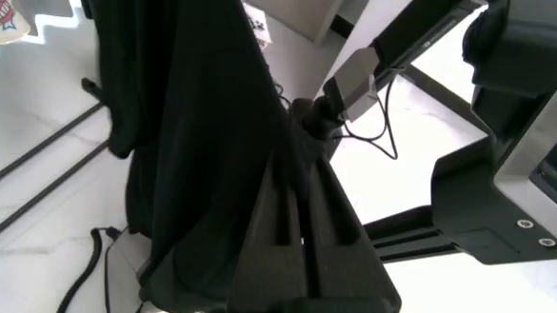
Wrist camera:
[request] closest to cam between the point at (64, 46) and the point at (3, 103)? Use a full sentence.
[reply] Looking at the point at (64, 46) and the point at (3, 103), what sits nearer the lens is the point at (3, 103).
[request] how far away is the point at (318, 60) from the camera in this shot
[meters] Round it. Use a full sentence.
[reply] From the lens, the point at (318, 60) is about 1.7 meters away.
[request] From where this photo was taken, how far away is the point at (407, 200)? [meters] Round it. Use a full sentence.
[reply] The distance from the camera to the point at (407, 200) is 1.4 meters.
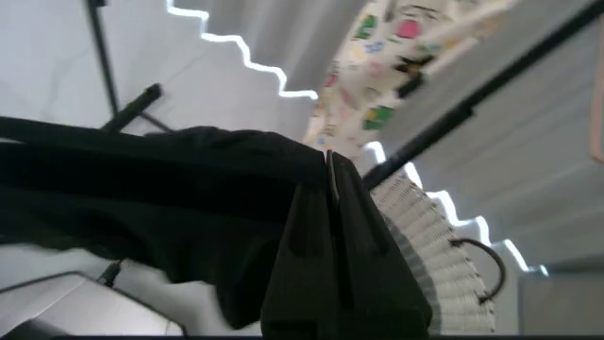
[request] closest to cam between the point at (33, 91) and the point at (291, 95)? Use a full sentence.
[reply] Looking at the point at (33, 91) and the point at (291, 95), what sits nearer the lens is the point at (33, 91).
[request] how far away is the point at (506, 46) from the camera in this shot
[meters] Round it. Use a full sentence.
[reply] From the lens, the point at (506, 46) is about 0.9 meters away.
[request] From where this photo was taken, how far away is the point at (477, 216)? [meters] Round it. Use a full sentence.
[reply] The distance from the camera to the point at (477, 216) is 1.4 meters.
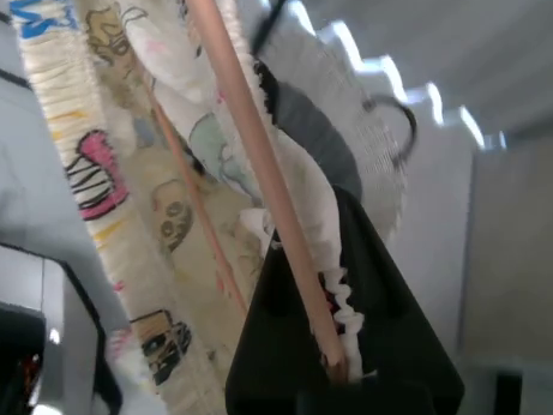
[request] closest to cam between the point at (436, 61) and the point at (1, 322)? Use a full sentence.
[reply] Looking at the point at (436, 61) and the point at (1, 322), what sits nearer the lens is the point at (1, 322).
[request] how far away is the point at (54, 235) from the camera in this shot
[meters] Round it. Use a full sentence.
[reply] From the lens, the point at (54, 235) is about 0.9 meters away.
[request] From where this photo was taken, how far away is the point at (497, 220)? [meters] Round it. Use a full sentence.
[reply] The distance from the camera to the point at (497, 220) is 1.4 meters.
